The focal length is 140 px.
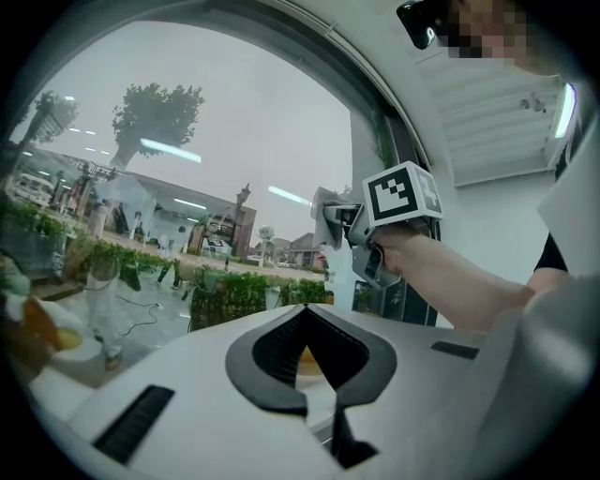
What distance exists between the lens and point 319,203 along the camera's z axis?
0.277 meters

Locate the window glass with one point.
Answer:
(187, 141)

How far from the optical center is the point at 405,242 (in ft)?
0.505
